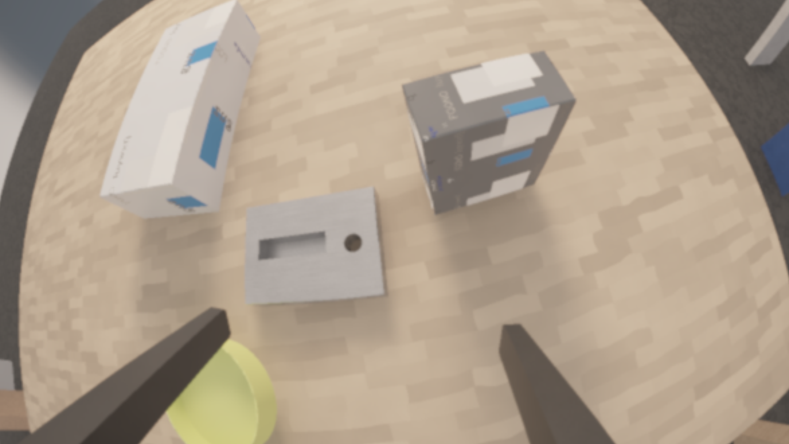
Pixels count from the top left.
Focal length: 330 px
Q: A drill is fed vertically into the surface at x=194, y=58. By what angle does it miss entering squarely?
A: ~0°
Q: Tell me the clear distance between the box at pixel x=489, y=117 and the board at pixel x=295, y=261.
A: ~3.5cm
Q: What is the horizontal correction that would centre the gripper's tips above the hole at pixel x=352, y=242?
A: ~6.7cm
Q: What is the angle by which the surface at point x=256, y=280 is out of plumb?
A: ~90°
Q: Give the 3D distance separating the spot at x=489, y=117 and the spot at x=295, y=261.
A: ~16.2cm
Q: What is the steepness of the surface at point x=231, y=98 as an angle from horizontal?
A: ~90°
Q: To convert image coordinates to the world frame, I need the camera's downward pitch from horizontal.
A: ~71°
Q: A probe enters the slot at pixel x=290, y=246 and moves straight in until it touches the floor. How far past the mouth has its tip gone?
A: ~1.4cm
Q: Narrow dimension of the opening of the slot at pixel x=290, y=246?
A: ~1.6cm
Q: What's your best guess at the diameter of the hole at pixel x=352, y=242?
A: ~1.3cm
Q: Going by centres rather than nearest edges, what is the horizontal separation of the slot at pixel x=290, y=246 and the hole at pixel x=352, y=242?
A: ~4.7cm
